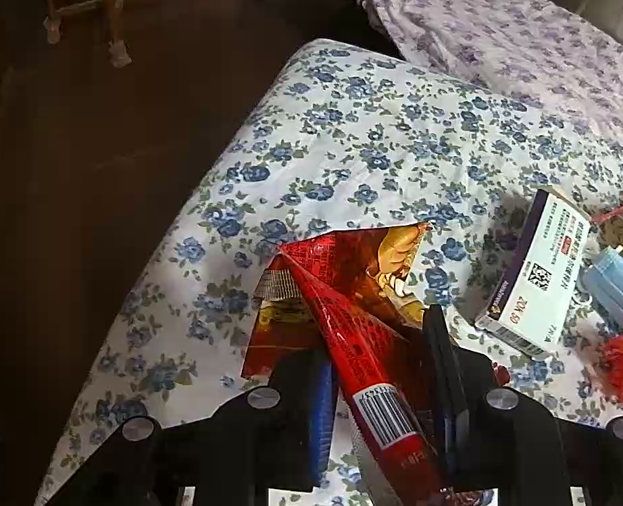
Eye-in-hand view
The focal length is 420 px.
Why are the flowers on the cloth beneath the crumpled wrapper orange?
The flowers on that cloth are blue, not orange.
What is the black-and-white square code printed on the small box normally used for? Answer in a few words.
Being scanned for information
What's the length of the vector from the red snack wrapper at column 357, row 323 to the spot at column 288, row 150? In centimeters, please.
18.3
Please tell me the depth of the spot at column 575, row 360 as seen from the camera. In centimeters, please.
19.9
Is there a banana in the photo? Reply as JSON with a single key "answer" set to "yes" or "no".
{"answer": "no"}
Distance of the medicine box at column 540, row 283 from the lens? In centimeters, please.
20.1
